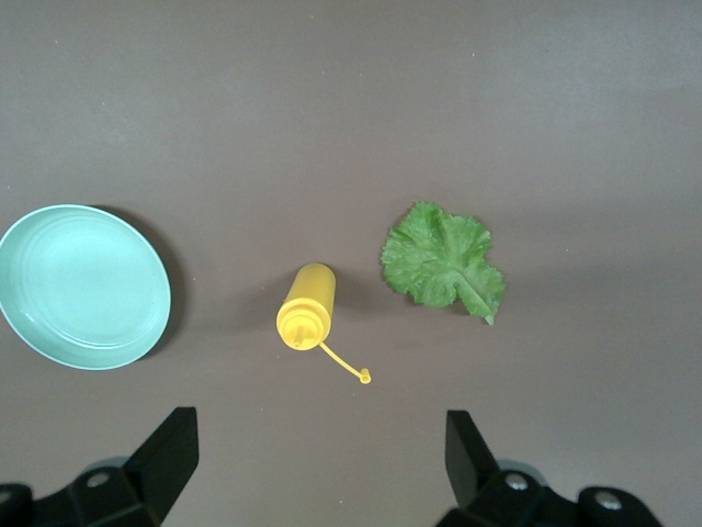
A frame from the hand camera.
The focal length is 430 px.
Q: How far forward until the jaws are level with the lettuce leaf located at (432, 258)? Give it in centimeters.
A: About 33.1 centimeters.
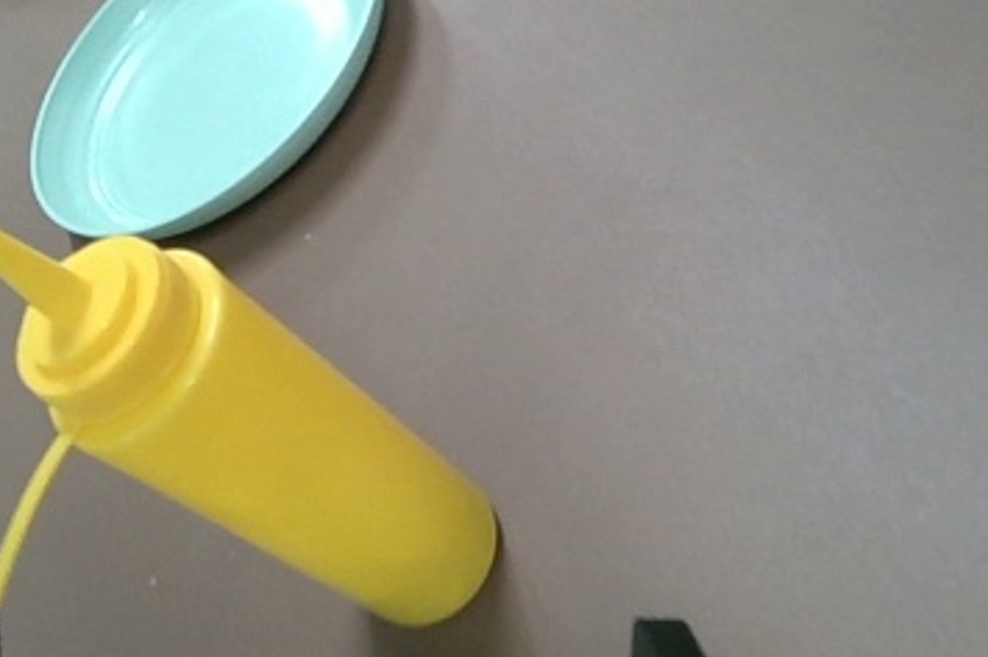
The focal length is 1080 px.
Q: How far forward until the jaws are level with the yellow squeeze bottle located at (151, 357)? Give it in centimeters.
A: About 4.7 centimeters.
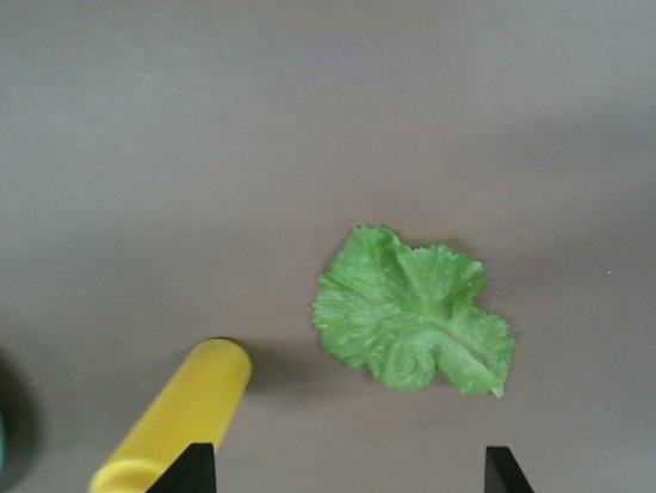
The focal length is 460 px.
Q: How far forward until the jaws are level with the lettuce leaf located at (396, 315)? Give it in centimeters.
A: About 17.0 centimeters.
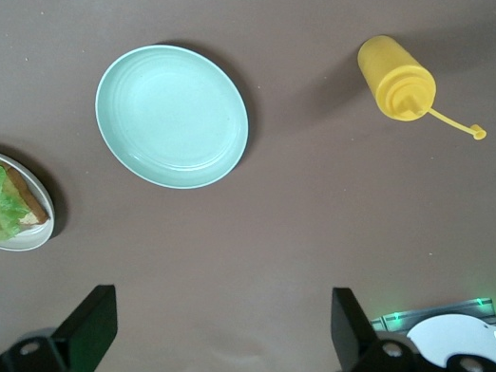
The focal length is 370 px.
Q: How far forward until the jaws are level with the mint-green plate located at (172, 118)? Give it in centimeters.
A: About 35.1 centimeters.
